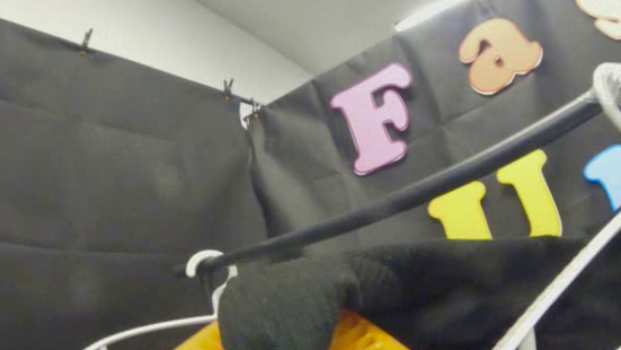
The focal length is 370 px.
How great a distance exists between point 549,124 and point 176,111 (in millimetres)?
1267

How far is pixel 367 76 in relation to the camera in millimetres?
1251

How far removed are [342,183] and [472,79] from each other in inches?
22.28

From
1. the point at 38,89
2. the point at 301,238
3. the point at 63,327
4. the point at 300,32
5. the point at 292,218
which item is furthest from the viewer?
the point at 300,32

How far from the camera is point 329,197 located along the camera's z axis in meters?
1.202

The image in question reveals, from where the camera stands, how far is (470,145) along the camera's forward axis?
97.0 centimetres

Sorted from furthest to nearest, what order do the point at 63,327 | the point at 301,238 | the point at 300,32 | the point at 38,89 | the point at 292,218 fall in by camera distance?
1. the point at 300,32
2. the point at 292,218
3. the point at 38,89
4. the point at 63,327
5. the point at 301,238

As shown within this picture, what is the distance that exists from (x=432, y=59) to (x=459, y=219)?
60.4cm

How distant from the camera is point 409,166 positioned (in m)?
1.071

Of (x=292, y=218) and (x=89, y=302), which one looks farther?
(x=292, y=218)

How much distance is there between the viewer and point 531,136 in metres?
0.226

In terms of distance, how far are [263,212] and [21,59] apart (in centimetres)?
103.6

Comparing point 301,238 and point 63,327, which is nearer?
point 301,238

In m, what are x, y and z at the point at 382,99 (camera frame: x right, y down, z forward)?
(0.251, -0.285, 1.197)

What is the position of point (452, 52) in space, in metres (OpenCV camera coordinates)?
(0.481, -0.437, 1.066)

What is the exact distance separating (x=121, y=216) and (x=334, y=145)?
74.6cm

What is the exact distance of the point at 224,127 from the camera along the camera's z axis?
1.435 metres

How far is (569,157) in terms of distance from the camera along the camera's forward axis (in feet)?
2.572

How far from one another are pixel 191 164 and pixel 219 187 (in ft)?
0.447

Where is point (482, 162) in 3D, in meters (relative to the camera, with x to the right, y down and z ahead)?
(0.127, -0.006, 0.245)

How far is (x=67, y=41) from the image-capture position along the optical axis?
0.957 meters

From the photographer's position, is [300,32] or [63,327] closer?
[63,327]

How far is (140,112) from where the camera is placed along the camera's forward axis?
1.120 metres
